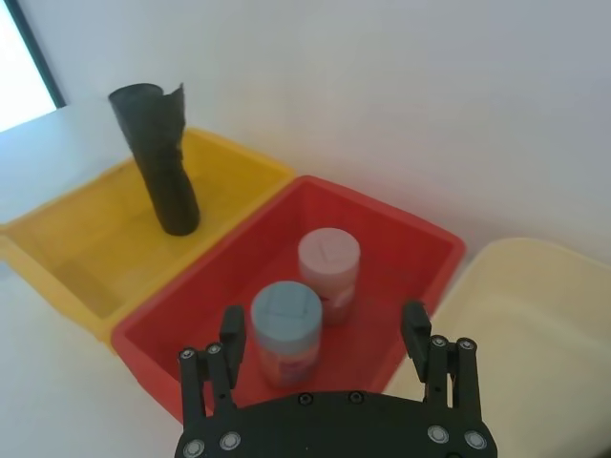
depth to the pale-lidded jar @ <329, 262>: 30.4 centimetres
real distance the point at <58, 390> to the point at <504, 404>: 37.3 centimetres
